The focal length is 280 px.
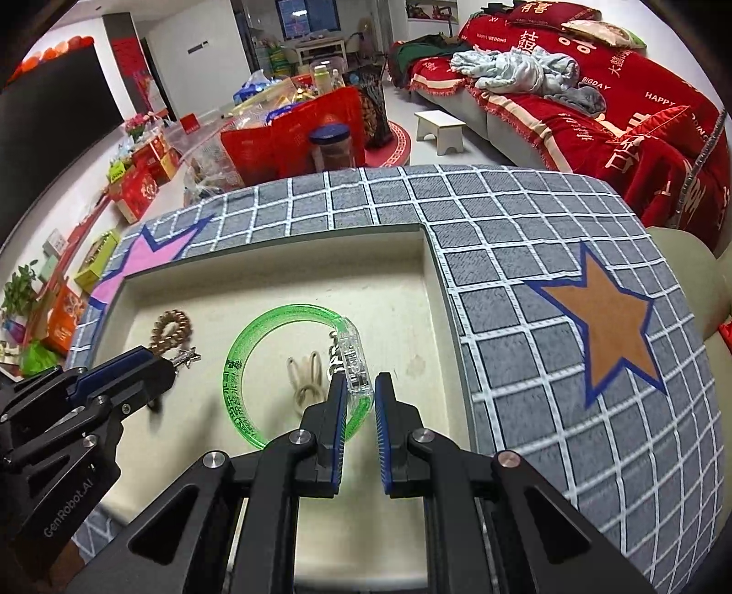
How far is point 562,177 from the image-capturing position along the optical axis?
259 millimetres

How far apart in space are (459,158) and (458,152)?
73 mm

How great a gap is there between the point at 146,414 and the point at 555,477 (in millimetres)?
287

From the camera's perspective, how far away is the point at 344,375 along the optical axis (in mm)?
115

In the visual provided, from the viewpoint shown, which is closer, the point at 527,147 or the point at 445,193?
the point at 445,193

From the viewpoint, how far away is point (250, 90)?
2.240 feet

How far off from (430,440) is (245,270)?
0.606ft

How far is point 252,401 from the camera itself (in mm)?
163

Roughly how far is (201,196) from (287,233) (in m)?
0.552

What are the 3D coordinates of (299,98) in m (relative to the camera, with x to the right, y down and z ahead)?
(-0.183, -0.670, 0.682)

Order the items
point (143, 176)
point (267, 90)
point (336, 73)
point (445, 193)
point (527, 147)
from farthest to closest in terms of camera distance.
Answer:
point (143, 176), point (527, 147), point (336, 73), point (267, 90), point (445, 193)

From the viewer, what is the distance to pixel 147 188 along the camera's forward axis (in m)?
1.580

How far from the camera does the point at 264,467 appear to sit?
6.3 centimetres

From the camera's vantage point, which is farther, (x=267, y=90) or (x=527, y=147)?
(x=527, y=147)

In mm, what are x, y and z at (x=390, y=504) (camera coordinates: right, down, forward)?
(17, 101, 123)

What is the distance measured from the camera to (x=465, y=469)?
2.43 inches

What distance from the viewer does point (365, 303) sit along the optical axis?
19.4 cm
